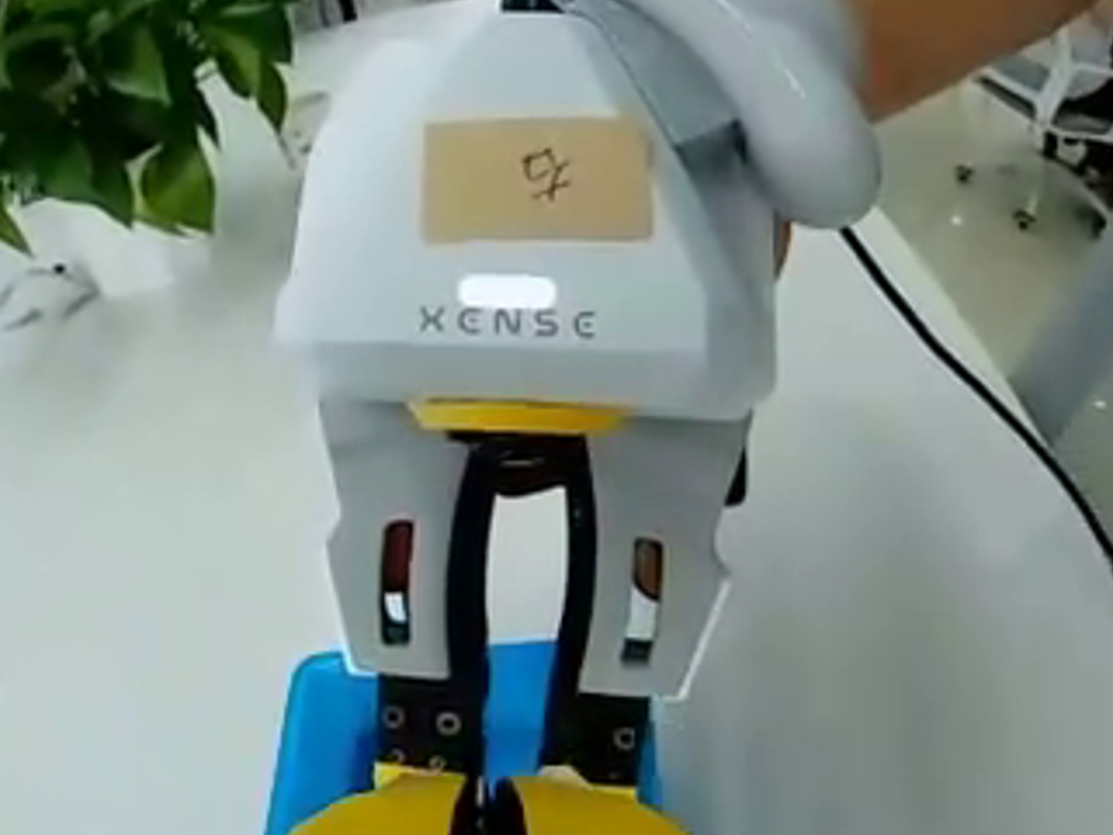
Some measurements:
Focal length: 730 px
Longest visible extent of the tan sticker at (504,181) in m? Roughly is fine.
About 0.03m, I think.
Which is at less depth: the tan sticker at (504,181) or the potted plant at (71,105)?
Should be the tan sticker.
